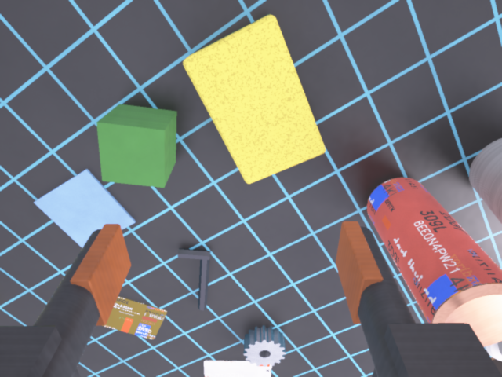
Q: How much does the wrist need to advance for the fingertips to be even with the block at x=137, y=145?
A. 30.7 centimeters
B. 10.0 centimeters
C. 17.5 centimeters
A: B.
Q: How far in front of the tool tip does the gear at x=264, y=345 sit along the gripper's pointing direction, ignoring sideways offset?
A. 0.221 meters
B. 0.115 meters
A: B.
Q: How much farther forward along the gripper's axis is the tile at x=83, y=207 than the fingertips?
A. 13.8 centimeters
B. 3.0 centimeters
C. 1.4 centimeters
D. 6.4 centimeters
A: A.
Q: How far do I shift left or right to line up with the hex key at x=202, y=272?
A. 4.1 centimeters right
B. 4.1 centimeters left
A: B.
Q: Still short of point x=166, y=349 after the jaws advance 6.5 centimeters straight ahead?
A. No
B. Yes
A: B.
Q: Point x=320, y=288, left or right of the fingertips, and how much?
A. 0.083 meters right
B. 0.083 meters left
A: A.
